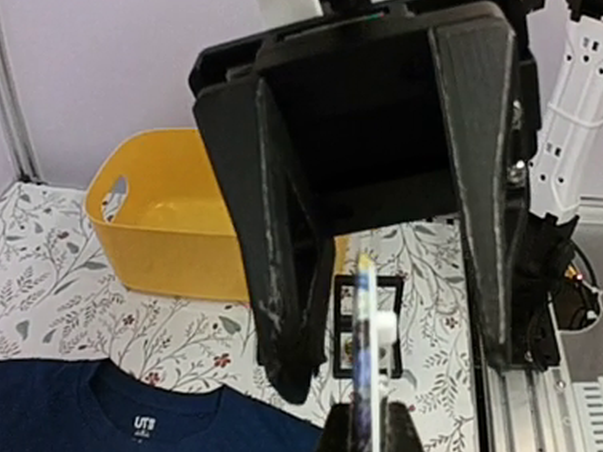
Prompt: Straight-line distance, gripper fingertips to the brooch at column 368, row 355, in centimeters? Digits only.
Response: 2.0

